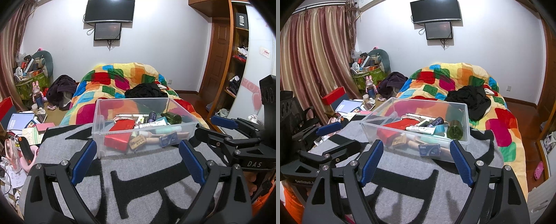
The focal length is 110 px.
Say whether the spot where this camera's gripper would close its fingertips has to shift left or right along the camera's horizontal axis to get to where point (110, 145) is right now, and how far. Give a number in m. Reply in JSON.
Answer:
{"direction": "left", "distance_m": 0.056}

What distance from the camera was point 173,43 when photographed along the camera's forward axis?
1.58 metres

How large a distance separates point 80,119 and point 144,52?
159.6cm

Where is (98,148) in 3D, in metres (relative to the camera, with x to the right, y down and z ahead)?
(-0.081, 0.076, 0.195)

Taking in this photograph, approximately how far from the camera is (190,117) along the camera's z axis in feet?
0.90

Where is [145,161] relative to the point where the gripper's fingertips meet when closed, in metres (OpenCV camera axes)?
(0.017, 0.077, 0.084)

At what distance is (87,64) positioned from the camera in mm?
1451

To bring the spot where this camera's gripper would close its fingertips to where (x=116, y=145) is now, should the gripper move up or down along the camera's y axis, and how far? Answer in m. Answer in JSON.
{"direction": "down", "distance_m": 0.033}

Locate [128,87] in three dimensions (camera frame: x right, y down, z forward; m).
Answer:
(-0.079, -0.199, 0.868)

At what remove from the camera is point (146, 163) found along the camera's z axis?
0.689ft

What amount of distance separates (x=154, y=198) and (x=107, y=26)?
1.76m

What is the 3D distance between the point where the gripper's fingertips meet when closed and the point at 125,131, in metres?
0.06

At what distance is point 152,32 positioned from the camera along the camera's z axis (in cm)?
139.2

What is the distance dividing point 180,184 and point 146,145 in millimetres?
117

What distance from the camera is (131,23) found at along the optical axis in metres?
1.24

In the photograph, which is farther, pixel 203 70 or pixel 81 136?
pixel 203 70

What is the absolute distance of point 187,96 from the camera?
2.19 m

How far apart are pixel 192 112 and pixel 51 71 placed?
1.94 m

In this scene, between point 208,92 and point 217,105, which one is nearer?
point 217,105

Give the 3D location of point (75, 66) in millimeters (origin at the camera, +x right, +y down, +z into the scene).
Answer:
(-1025, -729, 1395)

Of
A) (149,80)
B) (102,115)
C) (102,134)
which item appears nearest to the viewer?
(102,134)

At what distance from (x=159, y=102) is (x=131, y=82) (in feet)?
1.95

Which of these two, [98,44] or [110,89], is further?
[98,44]

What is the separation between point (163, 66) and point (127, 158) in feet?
6.33

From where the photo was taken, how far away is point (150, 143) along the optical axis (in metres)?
0.23

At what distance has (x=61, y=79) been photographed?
80.3 cm

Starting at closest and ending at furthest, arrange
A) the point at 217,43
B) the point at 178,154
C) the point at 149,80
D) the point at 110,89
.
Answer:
the point at 178,154 < the point at 110,89 < the point at 149,80 < the point at 217,43
